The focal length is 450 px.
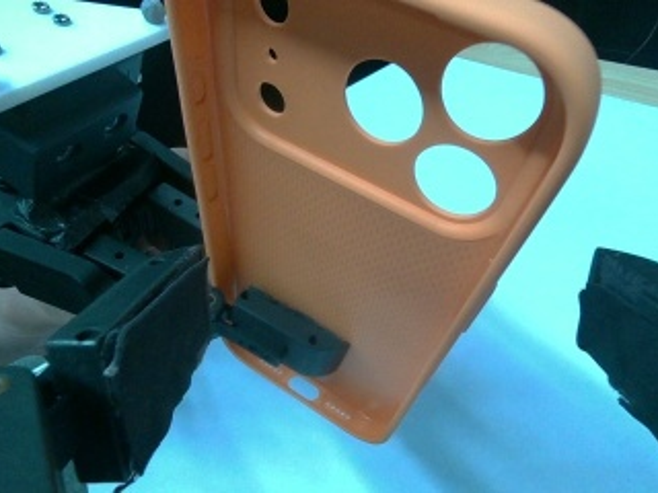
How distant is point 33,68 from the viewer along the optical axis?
0.12 metres

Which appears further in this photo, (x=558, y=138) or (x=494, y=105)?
(x=494, y=105)

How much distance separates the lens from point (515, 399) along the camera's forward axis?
0.743ft

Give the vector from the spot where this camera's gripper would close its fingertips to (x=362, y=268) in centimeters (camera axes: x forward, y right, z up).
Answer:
(0.7, -0.5, 0.1)

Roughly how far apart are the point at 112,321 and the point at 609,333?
83mm

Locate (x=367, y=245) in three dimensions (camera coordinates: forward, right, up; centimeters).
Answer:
(11.2, 1.0, 0.0)

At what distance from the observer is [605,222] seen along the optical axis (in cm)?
29.2

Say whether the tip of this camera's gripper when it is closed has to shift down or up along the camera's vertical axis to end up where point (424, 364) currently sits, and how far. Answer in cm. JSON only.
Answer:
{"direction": "down", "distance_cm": 2.8}

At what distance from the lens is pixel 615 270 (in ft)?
0.25

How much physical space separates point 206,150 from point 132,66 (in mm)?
64

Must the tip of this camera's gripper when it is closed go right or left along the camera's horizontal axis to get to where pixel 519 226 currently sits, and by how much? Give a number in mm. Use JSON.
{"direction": "right", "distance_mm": 22}

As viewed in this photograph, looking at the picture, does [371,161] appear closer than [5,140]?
Yes

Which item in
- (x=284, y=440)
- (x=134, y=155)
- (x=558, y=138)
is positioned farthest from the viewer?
(x=284, y=440)

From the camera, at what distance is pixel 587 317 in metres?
0.08

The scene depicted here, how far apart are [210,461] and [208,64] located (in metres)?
0.22

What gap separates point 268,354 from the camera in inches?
6.03

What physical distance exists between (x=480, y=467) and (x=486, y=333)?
0.08 m

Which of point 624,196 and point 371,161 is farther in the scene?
point 624,196

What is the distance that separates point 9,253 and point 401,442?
189 mm

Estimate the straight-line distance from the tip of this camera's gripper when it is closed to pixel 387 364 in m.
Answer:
0.04

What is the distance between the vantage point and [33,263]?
0.14 meters

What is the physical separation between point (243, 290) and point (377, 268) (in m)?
0.05

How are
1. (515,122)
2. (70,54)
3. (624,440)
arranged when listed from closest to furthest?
(70,54), (624,440), (515,122)

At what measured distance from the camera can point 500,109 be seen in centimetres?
42.4

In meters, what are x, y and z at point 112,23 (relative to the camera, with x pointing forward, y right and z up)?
(0.130, -0.062, 0.064)

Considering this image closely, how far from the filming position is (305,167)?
0.11m

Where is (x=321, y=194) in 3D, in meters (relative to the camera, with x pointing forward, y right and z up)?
(0.109, -0.002, 0.013)
